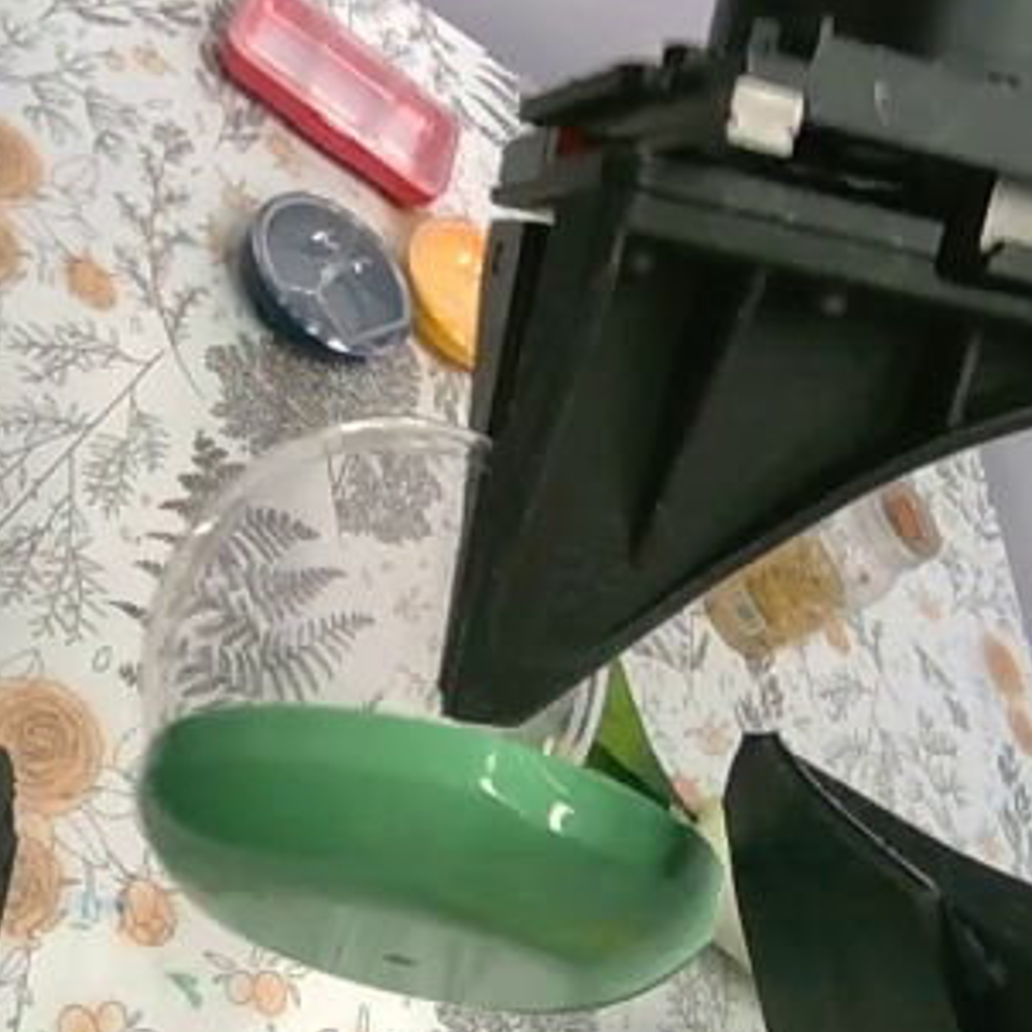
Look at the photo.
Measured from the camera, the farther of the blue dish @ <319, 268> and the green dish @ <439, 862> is the blue dish.
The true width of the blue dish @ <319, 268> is 76 mm.
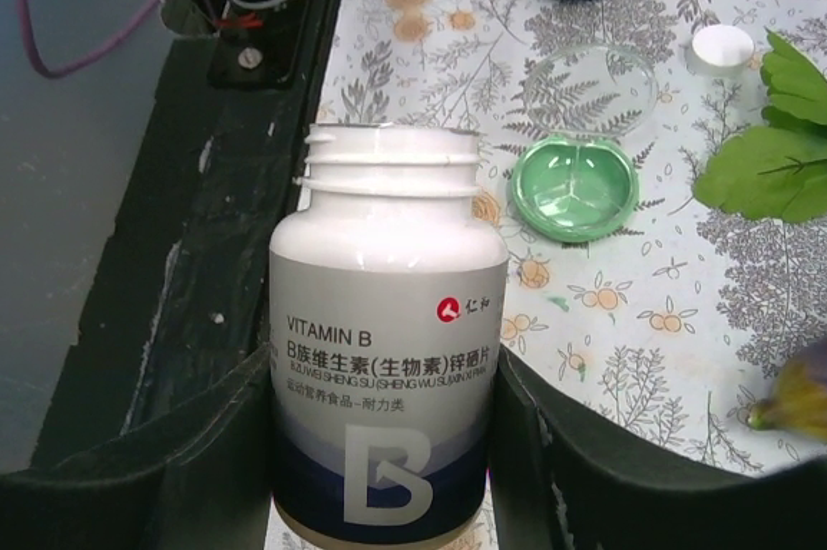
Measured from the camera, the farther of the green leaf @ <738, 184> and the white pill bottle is the green leaf.
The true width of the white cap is 44 mm.
